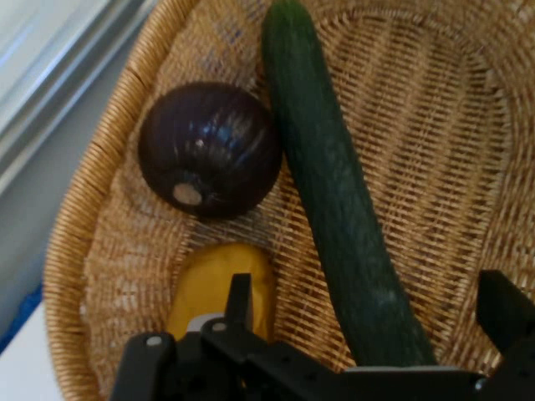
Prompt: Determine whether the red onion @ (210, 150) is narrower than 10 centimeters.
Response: Yes.

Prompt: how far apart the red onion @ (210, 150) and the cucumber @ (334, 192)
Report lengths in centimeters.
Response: Somewhere around 6.9 centimeters.

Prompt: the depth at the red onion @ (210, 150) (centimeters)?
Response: It's 26.5 centimeters away.

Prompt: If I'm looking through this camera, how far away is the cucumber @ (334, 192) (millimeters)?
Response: Roughly 263 millimeters from the viewpoint.

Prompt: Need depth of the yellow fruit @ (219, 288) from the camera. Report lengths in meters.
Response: Around 0.263 meters.

